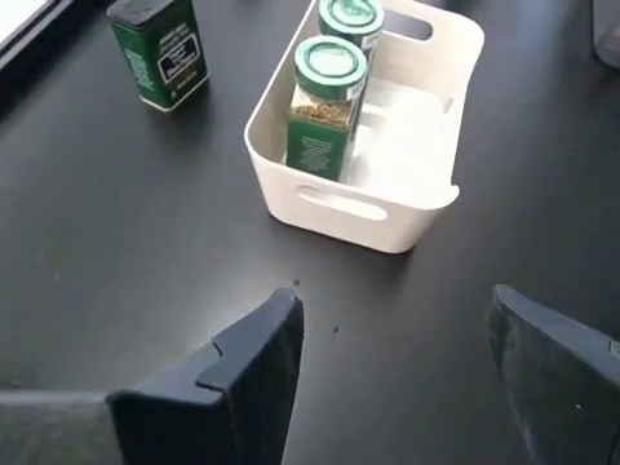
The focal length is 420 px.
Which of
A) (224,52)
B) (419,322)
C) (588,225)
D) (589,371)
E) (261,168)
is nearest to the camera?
(589,371)

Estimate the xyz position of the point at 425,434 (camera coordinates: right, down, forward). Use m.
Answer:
(0.074, 0.130, 0.260)

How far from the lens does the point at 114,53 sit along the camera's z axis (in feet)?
1.340

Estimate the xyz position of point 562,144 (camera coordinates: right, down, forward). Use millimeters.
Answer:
(245, -86, 382)

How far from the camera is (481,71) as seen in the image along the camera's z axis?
424mm

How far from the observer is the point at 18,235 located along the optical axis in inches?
12.49

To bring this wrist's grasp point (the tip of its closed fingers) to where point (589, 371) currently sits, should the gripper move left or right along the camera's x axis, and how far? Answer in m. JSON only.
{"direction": "right", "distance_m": 0.022}

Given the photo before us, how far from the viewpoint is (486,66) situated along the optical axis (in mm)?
428

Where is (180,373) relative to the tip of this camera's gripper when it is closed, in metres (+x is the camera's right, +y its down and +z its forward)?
(-0.041, 0.001, -0.043)

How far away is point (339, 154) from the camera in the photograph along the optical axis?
0.958ft

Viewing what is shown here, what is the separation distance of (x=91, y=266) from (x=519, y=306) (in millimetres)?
297

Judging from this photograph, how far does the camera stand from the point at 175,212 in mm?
331

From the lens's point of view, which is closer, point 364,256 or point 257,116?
point 257,116

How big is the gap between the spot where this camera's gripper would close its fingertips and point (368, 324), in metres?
0.192

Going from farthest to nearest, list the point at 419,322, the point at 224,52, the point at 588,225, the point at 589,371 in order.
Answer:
the point at 224,52, the point at 588,225, the point at 419,322, the point at 589,371

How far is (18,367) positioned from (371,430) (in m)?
0.222

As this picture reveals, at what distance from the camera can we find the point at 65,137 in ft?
1.181

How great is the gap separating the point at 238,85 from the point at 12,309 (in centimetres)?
24.9

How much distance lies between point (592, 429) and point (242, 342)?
59 millimetres

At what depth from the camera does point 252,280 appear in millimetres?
306

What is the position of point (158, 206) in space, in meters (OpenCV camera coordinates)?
(-0.115, -0.020, 0.333)

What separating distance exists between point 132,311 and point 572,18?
0.570 metres

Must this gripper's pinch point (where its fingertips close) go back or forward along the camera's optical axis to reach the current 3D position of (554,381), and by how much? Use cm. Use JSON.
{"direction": "back", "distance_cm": 3.7}

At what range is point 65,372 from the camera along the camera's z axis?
0.274 meters

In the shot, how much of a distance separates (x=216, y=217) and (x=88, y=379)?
13.4 cm

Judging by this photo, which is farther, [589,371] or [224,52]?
[224,52]
